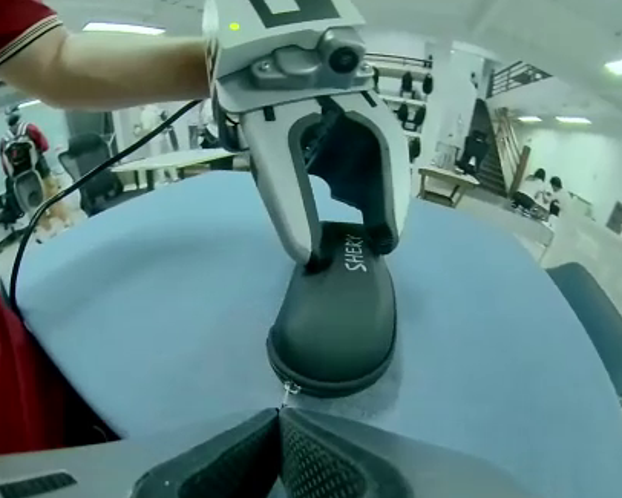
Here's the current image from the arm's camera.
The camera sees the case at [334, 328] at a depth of 4 inches.
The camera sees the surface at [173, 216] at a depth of 14 inches.
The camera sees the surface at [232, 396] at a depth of 4 inches.
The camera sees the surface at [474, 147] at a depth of 162 inches.
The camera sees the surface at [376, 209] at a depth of 6 inches.
